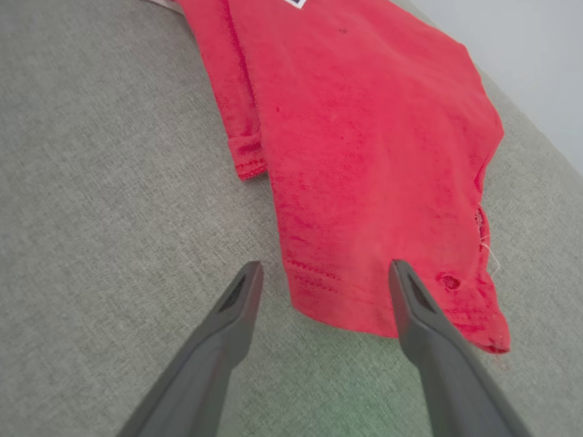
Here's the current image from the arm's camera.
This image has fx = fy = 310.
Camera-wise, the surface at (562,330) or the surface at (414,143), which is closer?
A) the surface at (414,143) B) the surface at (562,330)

A)

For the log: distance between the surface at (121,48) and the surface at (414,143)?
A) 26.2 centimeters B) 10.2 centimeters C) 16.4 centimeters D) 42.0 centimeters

C)

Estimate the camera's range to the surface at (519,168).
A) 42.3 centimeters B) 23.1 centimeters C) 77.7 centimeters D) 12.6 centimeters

B)

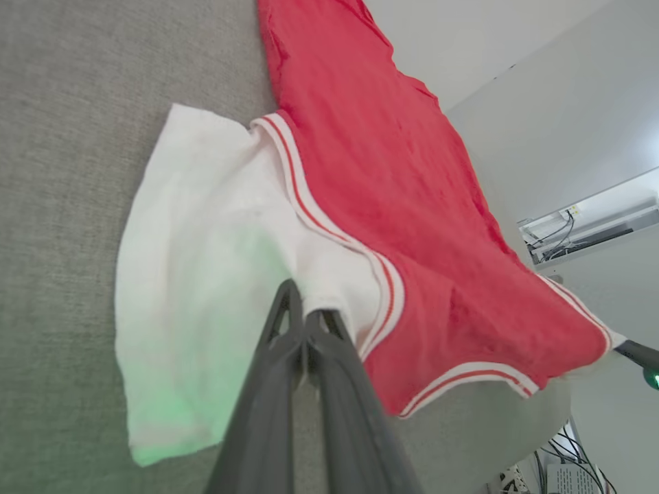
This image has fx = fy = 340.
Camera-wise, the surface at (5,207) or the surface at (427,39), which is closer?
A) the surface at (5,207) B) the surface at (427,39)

A)

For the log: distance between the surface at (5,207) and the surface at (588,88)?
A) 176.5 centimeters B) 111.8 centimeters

B)

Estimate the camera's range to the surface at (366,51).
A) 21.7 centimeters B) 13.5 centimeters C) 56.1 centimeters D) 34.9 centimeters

D)

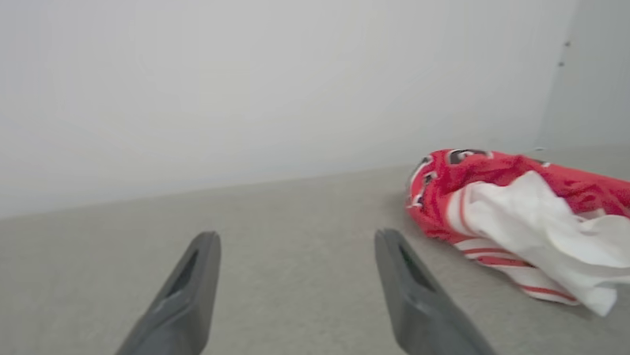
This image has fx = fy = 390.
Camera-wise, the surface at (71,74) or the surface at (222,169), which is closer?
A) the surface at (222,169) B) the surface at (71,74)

B)

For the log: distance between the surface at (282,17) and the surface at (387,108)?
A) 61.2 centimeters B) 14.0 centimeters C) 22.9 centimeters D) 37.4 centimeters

C)

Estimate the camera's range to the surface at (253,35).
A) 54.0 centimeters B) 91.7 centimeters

A)

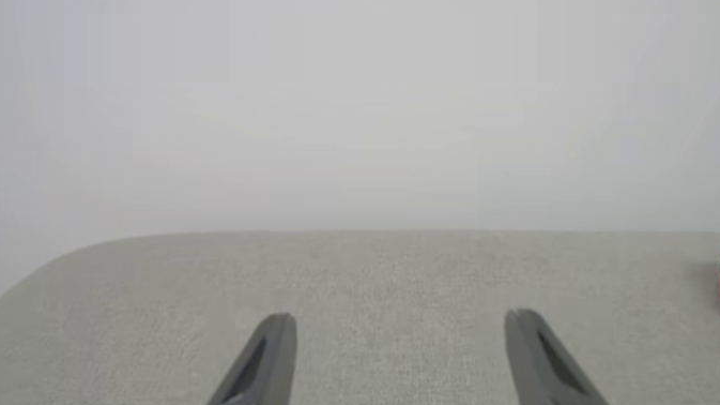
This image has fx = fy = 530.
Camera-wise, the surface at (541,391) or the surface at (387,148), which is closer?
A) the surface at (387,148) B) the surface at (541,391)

B)

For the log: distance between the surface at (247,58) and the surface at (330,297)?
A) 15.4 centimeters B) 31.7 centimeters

B)

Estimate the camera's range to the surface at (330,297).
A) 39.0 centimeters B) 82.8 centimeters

A)

